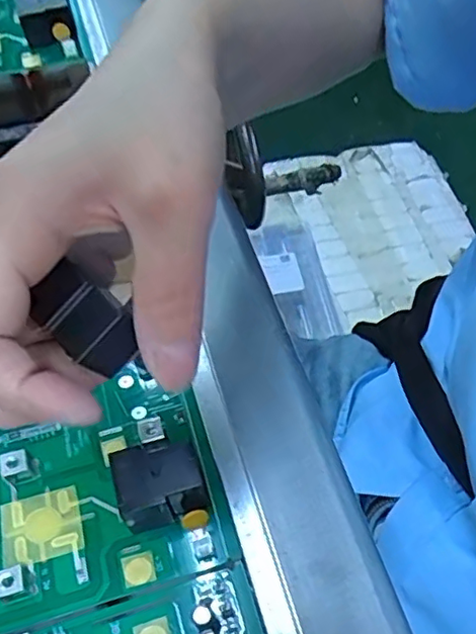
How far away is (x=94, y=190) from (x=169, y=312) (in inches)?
1.48

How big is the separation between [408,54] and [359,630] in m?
0.266

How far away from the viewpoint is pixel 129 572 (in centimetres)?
22.0

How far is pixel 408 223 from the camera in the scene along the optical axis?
1024 mm

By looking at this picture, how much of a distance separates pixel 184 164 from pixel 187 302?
38mm

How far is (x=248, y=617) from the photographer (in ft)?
0.677

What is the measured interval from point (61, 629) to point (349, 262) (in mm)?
825

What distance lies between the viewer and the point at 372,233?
101.5 centimetres

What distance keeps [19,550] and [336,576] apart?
0.400 ft

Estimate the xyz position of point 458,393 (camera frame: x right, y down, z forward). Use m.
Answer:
(0.095, 0.034, 0.250)

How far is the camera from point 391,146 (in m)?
1.169

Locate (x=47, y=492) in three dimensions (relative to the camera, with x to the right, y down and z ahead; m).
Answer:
(-0.075, 0.072, 0.246)

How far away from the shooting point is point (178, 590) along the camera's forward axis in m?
0.216

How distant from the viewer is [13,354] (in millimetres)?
174

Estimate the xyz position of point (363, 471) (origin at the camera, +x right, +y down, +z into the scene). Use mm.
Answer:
(71, 88, 325)

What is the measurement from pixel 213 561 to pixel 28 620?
68mm

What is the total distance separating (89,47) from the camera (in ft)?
1.494

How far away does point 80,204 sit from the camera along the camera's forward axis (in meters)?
0.179
